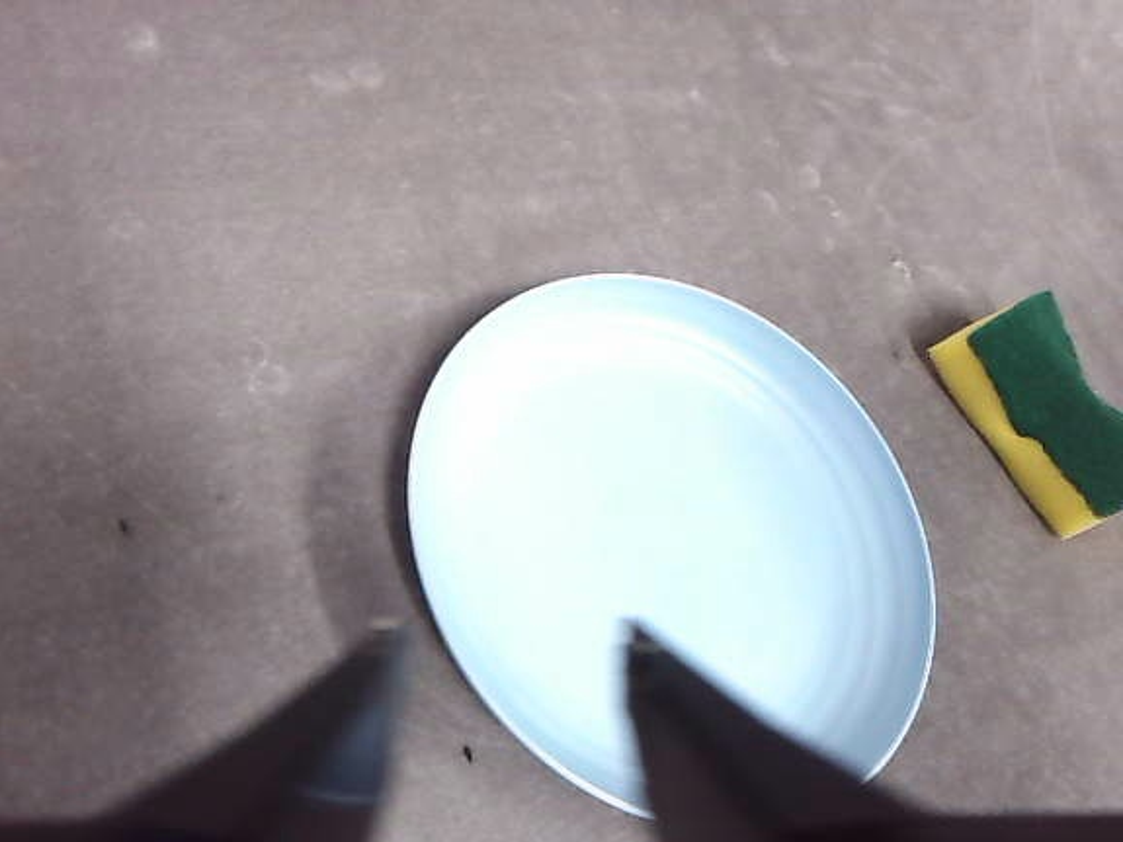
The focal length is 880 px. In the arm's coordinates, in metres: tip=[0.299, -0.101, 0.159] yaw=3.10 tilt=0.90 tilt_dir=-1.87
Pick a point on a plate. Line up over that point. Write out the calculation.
Plate: pixel (635, 450)
Where the gripper would land: (352, 803)
Gap right in the picture ≈ 0.098 m
Gap up in the picture ≈ 0.132 m
Picture right, in the arm's axes = (cos(yaw), sin(yaw)) = (cos(3.10), sin(3.10)) = (-0.999, 0.042)
Picture up, in the arm's axes = (-sin(yaw), cos(yaw)) = (-0.042, -0.999)
Move = gap right × picture right + gap up × picture up = 0.098 × (-0.999, 0.042) + 0.132 × (-0.042, -0.999) = (-0.103, -0.128) m
Goal = tip + move = (0.299, -0.101) + (-0.103, -0.128) = (0.196, -0.229) m
Distance to move = √((-0.103)² + (-0.128)²) = 0.164 m
Lined up to begin with (within 0.02 m)? 0.164 ≥ 0.02, so no
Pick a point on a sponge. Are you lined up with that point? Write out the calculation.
Sponge: pixel (1012, 372)
Where the gripper would land: (352, 803)
Gap right in the picture ≈ 0.273 m
Gap up in the picture ≈ 0.190 m
Picture right, in the arm's axes = (cos(yaw), sin(yaw)) = (cos(3.10), sin(3.10)) = (-0.999, 0.042)
Picture up, in the arm's axes = (-sin(yaw), cos(yaw)) = (-0.042, -0.999)
Move = gap right × picture right + gap up × picture up = 0.273 × (-0.999, 0.042) + 0.190 × (-0.042, -0.999) = (-0.281, -0.178) m
Goal = tip + move = (0.299, -0.101) + (-0.281, -0.178) = (0.018, -0.279) m
Distance to move = √((-0.281)² + (-0.178)²) = 0.333 m
Lined up (within 0.02 m)? 0.333 ≥ 0.02, so no
